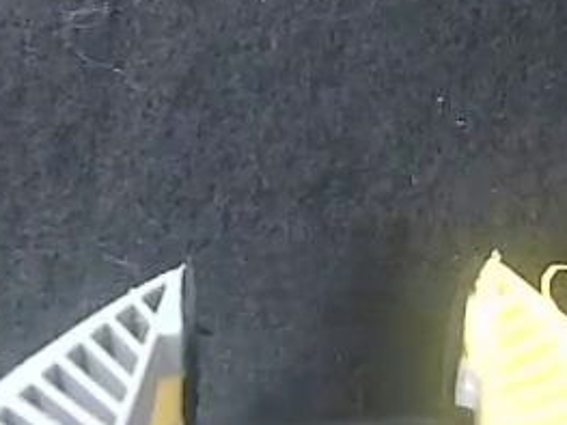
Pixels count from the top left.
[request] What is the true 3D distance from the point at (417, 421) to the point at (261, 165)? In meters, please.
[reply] 0.048 metres
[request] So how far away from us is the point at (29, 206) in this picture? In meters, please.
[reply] 0.163 metres
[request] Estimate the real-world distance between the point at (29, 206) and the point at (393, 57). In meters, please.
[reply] 0.066 metres
